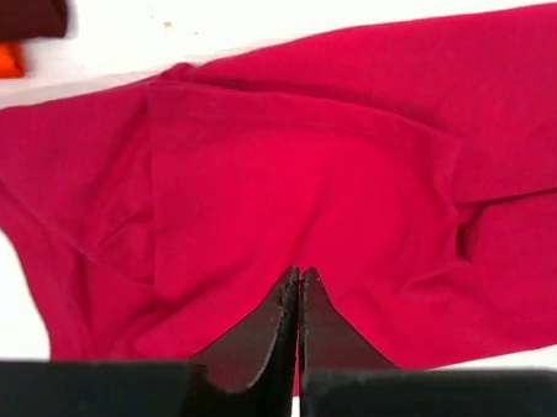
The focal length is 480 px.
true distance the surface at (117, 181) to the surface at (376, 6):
6.5 inches
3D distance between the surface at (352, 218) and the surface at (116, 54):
6.0 inches
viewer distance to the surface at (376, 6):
9.7 inches
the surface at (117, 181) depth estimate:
10.6 inches
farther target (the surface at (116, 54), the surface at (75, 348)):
the surface at (75, 348)
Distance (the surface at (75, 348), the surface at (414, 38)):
10.7 inches
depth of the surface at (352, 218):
10.7 inches
